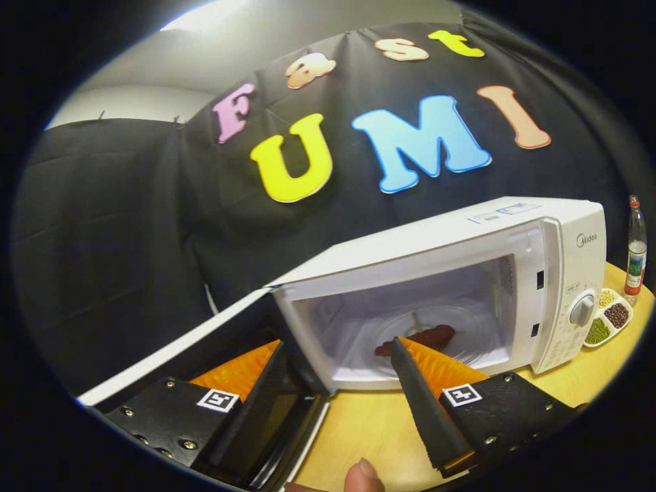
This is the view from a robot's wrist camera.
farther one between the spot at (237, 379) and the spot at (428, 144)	the spot at (428, 144)
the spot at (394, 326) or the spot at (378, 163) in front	the spot at (394, 326)
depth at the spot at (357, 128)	617 millimetres
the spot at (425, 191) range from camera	568 millimetres
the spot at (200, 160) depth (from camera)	876 millimetres
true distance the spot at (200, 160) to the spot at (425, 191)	979 millimetres
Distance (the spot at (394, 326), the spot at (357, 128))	649 millimetres
